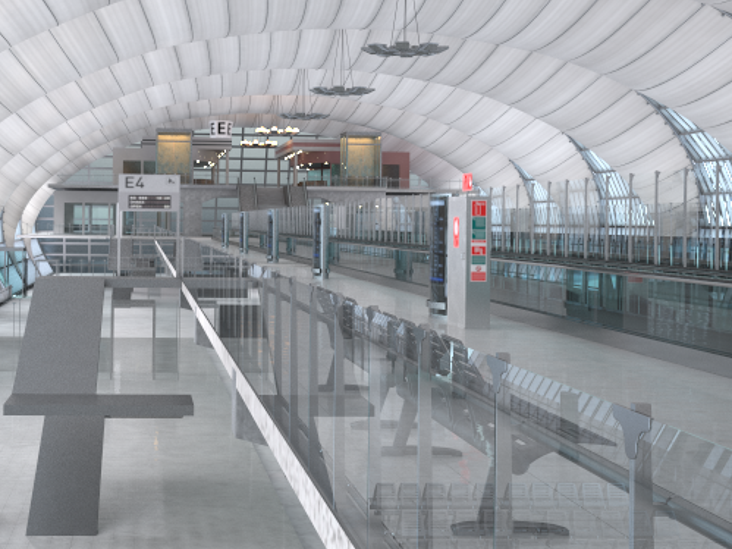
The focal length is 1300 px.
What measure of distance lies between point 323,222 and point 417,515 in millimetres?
28589

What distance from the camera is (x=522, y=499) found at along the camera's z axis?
131 inches

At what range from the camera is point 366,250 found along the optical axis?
3328 cm

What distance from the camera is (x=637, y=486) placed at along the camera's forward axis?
2.58 metres

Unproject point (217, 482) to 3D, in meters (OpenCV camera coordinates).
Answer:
(-3.66, 5.10, 32.11)

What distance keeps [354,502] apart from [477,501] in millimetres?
2153

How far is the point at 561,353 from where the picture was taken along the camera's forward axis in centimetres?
1492

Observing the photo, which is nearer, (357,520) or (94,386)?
(357,520)

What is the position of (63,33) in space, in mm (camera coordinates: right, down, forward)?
(-14480, -11584, 60929)

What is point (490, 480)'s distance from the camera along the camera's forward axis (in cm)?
361

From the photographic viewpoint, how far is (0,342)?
51.1 m

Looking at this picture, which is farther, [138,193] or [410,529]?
[138,193]

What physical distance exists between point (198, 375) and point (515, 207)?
3076 centimetres

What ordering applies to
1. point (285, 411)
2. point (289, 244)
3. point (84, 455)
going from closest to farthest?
point (285, 411) → point (84, 455) → point (289, 244)

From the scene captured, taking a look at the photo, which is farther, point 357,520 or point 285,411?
point 285,411

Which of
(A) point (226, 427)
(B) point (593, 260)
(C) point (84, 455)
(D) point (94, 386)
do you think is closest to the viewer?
(B) point (593, 260)

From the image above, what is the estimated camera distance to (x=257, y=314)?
10692 mm

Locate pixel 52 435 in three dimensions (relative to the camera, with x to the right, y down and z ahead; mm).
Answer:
(-7290, 3747, 29897)

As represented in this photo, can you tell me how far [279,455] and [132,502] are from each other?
69.9 feet

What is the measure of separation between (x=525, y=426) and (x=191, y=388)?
47.3 metres

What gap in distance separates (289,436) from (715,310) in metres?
6.42

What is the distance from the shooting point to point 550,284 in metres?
18.5

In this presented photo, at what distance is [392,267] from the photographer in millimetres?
29822
